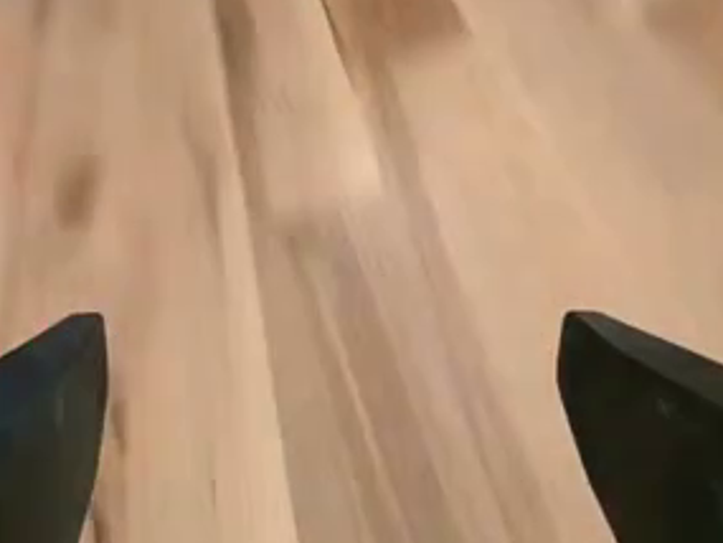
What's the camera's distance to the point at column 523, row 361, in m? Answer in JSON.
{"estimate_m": 0.198}
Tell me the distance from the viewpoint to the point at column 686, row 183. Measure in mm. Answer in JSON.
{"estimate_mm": 212}
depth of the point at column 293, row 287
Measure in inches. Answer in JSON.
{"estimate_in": 9.3}
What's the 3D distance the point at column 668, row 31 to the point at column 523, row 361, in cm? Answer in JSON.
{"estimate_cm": 11.4}
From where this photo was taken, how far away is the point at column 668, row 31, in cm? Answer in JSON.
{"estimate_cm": 24.4}
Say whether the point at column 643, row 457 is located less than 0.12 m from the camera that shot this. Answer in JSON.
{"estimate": true}
